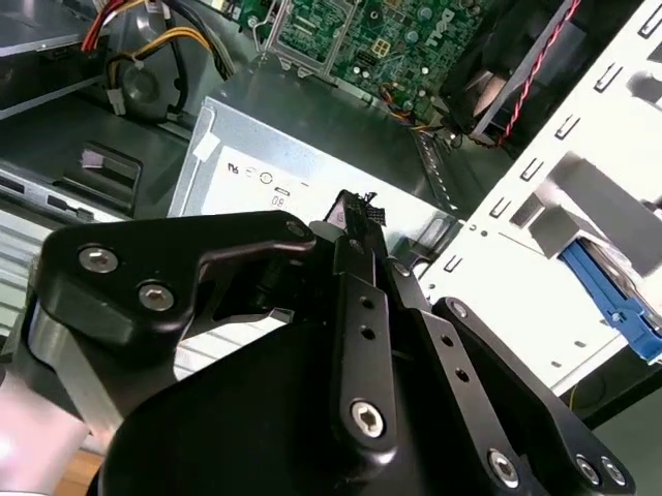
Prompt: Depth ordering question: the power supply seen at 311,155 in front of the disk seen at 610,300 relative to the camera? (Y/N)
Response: Y

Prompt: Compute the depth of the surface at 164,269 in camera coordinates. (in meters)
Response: about 0.078 meters

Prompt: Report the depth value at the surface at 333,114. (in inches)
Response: about 10.2 inches

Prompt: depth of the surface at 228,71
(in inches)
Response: about 11.8 inches

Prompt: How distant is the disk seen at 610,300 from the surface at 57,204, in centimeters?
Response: about 36.4 centimeters

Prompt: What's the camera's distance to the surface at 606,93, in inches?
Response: about 6.4 inches

